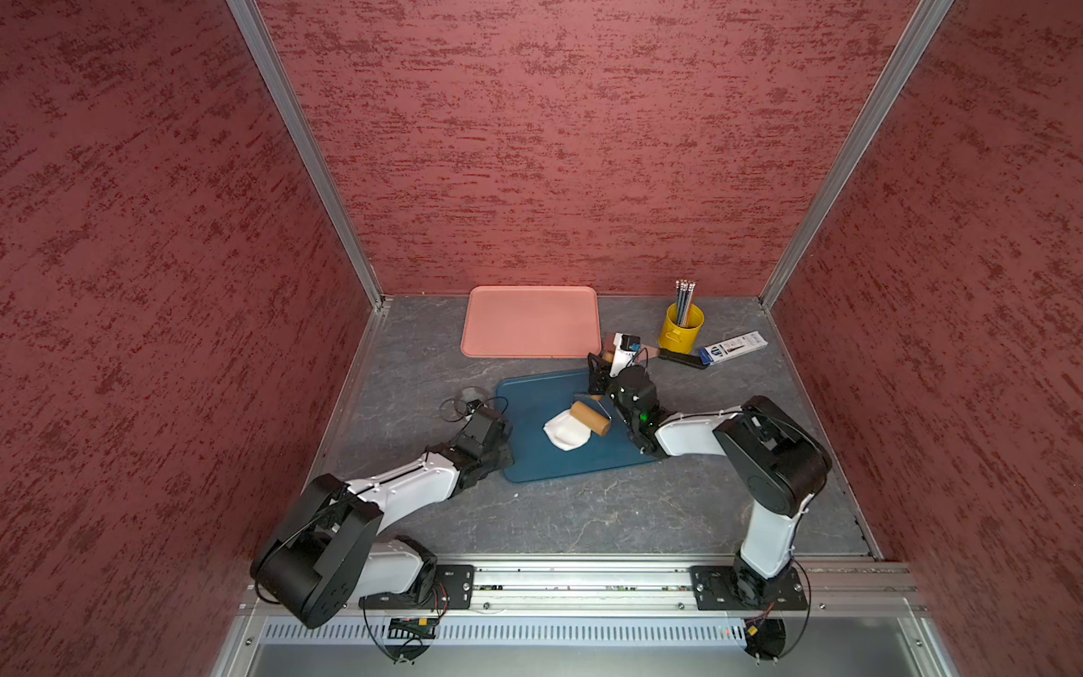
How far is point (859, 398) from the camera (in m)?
0.903
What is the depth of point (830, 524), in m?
0.833
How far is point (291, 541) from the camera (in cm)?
43.5
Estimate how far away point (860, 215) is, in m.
0.903
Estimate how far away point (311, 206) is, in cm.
94.5
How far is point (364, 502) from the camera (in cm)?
46.5
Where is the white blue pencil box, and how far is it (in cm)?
(718, 352), 109.6 cm
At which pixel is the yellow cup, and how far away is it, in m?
(675, 338), 1.042 m
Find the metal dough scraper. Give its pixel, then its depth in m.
(696, 360), 1.079 m
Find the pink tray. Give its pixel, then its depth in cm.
(499, 321), 117.9 cm
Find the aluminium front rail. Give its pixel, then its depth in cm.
(849, 588), 76.8 cm
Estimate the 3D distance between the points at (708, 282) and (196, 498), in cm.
125.8
